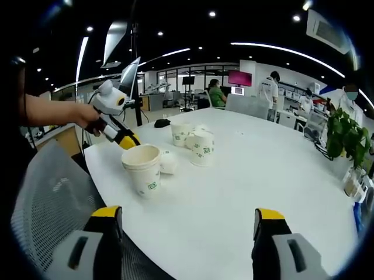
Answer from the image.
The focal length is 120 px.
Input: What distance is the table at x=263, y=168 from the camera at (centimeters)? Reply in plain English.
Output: Seen from the camera, the table at x=263, y=168 lies at a depth of 28.2 cm.
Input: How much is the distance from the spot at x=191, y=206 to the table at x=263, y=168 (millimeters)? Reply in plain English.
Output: The real-world distance between the spot at x=191, y=206 and the table at x=263, y=168 is approximately 218 mm.
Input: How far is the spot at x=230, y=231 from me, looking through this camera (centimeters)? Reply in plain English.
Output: The distance from the camera to the spot at x=230, y=231 is 15.5 cm.
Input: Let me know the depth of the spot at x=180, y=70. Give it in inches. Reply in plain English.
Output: Seen from the camera, the spot at x=180, y=70 lies at a depth of 163.8 in.
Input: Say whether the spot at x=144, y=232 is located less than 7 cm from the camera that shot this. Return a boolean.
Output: False
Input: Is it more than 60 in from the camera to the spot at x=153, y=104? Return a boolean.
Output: True
